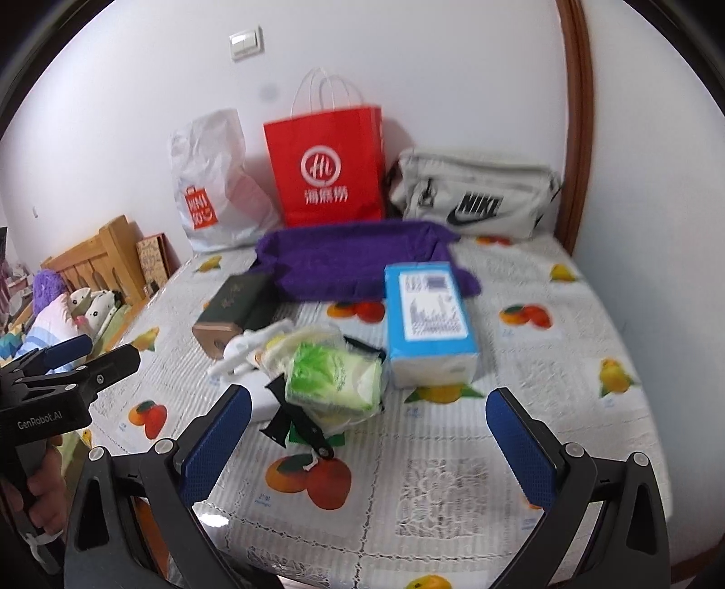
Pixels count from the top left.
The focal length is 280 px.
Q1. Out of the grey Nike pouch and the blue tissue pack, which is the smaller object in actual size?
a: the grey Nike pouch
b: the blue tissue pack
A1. b

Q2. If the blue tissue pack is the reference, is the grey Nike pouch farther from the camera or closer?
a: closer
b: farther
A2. b

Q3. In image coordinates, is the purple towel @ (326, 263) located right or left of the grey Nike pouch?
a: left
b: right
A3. a

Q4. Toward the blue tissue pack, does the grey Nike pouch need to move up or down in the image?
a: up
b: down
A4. b

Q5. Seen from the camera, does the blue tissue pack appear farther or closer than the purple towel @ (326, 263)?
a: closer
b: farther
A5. a

